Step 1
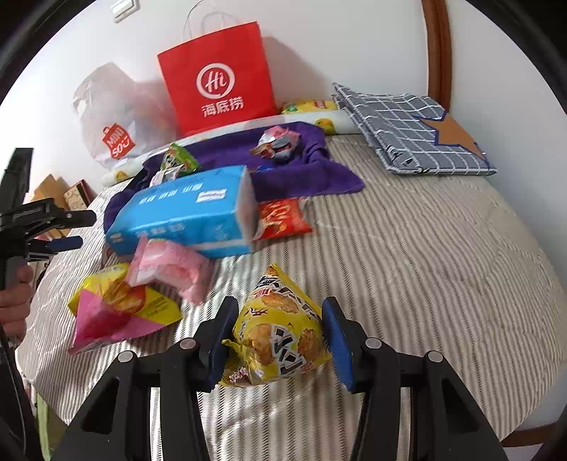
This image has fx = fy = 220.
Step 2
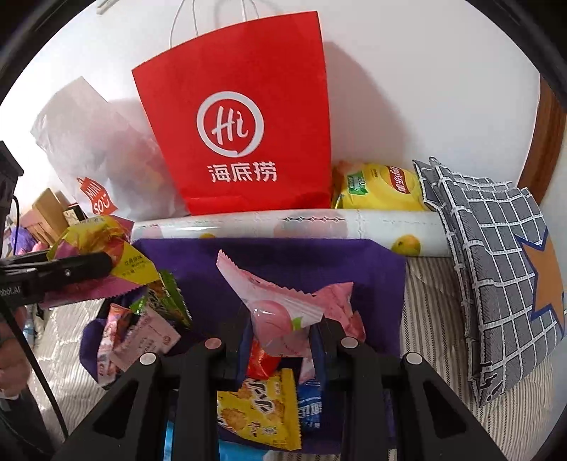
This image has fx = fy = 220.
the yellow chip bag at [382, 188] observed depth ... 277 mm.
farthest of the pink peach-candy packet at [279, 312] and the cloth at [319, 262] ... The cloth.
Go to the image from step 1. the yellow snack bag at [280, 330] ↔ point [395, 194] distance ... 229 mm.
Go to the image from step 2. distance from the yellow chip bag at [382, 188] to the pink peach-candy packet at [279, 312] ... 256 mm.
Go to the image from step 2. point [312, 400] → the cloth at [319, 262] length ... 147 mm.
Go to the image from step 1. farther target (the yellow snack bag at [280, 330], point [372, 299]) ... Point [372, 299].
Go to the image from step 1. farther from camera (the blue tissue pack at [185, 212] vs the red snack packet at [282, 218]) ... The red snack packet.
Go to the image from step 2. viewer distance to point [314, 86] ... 163 mm.
